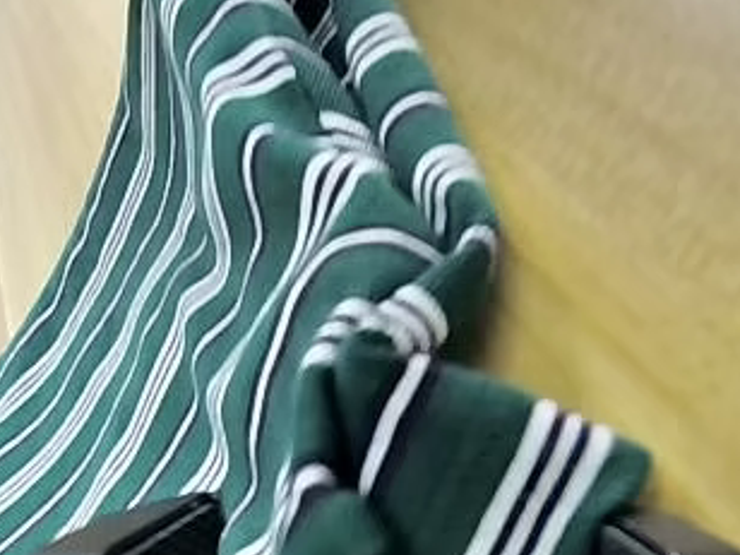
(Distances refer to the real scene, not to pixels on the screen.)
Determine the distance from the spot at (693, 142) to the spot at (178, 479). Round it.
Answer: 0.13 meters
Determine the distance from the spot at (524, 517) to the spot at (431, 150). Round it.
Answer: 0.07 meters
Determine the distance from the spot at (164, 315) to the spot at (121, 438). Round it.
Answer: 0.04 meters
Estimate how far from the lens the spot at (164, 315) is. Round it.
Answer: 0.21 meters
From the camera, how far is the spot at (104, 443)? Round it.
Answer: 0.22 meters
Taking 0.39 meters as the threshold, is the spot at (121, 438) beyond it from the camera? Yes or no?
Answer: no
